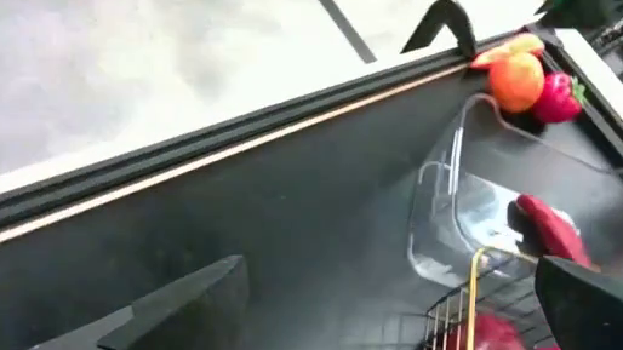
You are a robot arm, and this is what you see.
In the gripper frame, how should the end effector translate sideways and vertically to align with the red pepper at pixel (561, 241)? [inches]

It's 8.4 in right and 5.1 in down in the gripper's frame.

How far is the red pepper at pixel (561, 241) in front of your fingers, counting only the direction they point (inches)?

Approx. 11.9 in.

